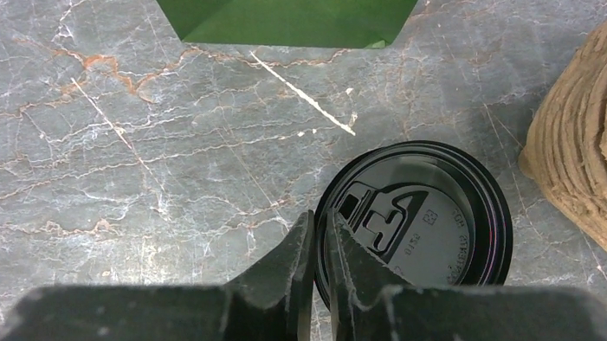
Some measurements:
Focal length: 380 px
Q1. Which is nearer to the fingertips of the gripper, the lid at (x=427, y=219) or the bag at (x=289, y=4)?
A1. The lid.

